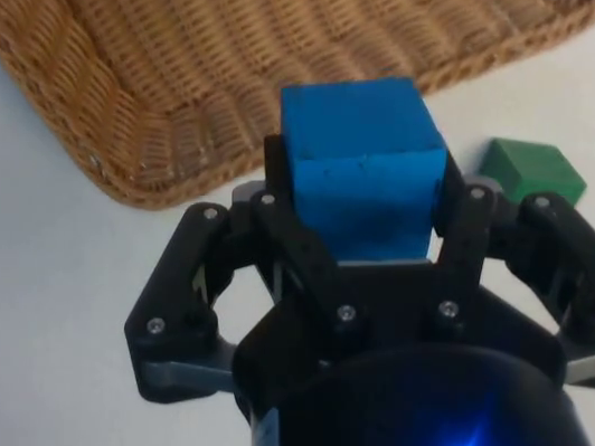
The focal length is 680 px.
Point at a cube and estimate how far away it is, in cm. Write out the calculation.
Position in the image: (361, 165)
Opposite edges: (292, 179), (445, 166)
Size in pixels = sqrt((445 - 292)^2 + (179 - 166)^2) = 154 px
Actual size: about 4.3 cm
Depth = focal length * actual size / size in pixels = 680 * 4.3 / 154 = 19.0 cm
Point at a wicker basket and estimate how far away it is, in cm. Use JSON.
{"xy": [137, 115], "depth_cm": 40.6}
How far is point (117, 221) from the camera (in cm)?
48.0
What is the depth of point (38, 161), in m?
0.44
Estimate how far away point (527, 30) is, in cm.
35.5
